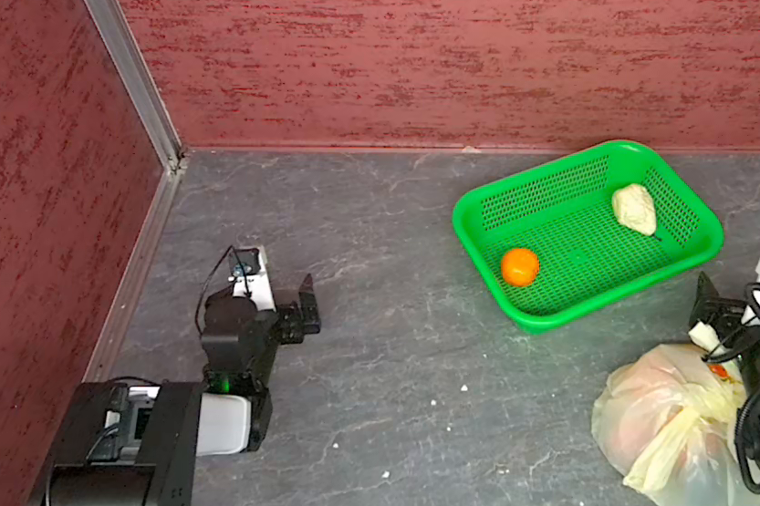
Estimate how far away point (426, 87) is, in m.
1.15
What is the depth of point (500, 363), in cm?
97.2
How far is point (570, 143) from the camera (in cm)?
127.4
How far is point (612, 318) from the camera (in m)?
1.02
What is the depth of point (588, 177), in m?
1.14
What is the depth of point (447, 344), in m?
0.98
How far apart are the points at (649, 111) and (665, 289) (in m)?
0.34
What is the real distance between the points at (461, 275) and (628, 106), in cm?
43.8
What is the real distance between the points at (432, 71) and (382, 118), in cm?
14.2
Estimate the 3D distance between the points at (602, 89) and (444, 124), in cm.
28.7
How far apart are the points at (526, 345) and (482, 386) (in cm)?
9.5
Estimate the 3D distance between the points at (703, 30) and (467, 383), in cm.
67.5
